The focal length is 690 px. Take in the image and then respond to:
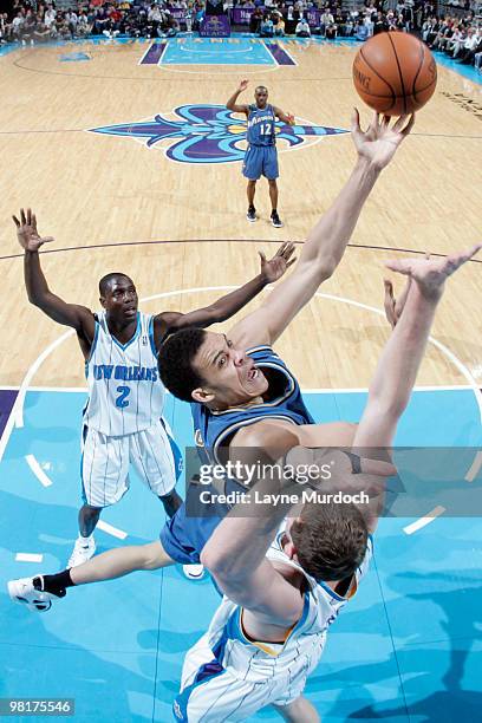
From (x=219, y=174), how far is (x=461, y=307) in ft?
18.7

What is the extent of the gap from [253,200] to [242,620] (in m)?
8.03

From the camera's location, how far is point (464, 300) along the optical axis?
7.78m

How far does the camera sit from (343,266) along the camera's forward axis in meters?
8.49

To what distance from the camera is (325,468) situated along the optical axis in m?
2.14

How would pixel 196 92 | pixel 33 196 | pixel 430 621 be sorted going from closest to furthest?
pixel 430 621 → pixel 33 196 → pixel 196 92

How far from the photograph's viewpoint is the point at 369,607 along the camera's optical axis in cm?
420

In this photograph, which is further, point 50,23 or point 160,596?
point 50,23

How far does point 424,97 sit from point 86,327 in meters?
2.54

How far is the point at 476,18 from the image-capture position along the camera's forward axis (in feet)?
86.0

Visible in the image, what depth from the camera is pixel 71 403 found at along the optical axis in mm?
5961

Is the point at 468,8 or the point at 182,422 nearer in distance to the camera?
the point at 182,422

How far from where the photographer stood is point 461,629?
160 inches

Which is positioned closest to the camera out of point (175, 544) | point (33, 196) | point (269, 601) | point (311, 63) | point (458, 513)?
point (269, 601)

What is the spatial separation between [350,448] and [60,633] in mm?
2450

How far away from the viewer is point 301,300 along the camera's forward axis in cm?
288

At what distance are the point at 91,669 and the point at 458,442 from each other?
3.26m

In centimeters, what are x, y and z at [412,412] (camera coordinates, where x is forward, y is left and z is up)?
(587, -147, -44)

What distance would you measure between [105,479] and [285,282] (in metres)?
1.91

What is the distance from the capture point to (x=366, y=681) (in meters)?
3.79

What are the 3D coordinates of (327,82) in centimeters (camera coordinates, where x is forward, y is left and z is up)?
(1930, -244, 785)

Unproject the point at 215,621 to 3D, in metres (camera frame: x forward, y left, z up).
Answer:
(3.05, 0.11, -1.16)

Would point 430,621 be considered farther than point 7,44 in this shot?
No
